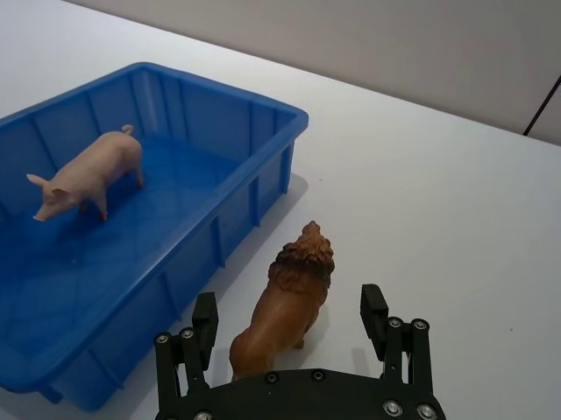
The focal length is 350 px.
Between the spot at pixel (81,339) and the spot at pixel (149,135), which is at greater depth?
the spot at pixel (149,135)
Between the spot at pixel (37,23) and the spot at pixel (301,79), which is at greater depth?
the spot at pixel (37,23)
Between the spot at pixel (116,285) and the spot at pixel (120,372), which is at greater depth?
the spot at pixel (120,372)
